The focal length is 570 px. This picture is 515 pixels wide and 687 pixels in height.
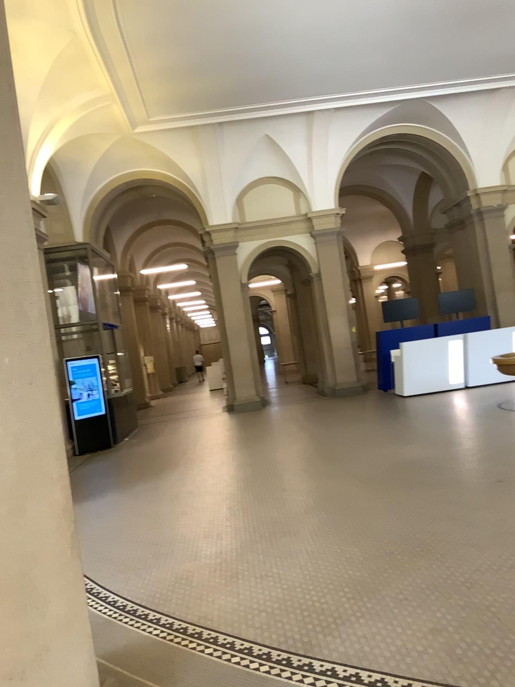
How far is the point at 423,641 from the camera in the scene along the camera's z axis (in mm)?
2730

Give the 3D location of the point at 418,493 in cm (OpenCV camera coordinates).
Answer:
(137, 130, 489)

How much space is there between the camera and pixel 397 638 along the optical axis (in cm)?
279

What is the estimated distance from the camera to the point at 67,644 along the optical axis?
2.06m

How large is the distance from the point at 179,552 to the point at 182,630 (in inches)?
48.1

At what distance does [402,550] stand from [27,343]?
288 cm

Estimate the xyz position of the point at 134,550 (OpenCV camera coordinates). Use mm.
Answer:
(-1002, 1680, 4613)

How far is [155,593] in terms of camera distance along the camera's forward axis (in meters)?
3.73

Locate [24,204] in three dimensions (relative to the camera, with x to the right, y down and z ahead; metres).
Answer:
(-0.88, -0.51, 2.14)

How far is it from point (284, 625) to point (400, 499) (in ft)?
6.72

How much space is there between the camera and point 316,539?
4254 millimetres

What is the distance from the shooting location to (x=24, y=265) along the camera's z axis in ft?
6.87

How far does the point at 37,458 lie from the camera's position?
2.05 m

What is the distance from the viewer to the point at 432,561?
3.61m

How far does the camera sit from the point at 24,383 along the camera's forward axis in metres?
2.03
